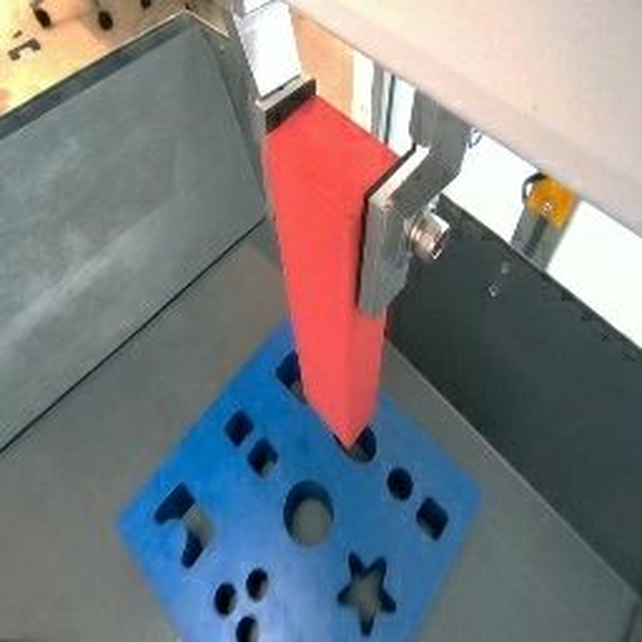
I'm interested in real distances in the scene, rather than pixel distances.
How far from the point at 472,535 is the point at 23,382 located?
483 millimetres

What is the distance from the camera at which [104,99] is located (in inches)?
17.97

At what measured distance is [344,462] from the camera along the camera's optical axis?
35.4cm

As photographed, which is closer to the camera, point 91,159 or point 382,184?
point 382,184

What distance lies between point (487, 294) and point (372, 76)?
0.21 meters

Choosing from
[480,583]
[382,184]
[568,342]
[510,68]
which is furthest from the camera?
[480,583]

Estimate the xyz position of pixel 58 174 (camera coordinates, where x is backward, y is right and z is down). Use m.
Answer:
(-0.436, -0.287, -0.124)

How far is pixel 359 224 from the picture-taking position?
11.3 cm

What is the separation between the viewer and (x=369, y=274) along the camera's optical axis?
12.1 cm

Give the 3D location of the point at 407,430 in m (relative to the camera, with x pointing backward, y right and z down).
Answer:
(-0.365, 0.088, 0.077)

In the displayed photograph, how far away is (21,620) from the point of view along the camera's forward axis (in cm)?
35.2

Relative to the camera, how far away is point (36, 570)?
36.9cm

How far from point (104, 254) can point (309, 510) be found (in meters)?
0.32

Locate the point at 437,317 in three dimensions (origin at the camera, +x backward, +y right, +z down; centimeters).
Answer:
(-40.6, 12.9, -0.3)

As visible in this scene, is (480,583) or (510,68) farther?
(480,583)

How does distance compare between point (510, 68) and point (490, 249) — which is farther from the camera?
point (490, 249)

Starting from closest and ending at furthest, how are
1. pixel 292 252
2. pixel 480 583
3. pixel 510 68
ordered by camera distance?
pixel 510 68
pixel 292 252
pixel 480 583

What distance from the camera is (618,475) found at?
324mm

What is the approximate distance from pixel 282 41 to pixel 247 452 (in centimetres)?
29.0

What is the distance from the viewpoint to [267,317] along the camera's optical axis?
19.05 inches

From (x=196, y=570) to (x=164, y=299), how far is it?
262 millimetres

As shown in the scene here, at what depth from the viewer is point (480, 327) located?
14.77 inches

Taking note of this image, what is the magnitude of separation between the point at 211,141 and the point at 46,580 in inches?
16.11
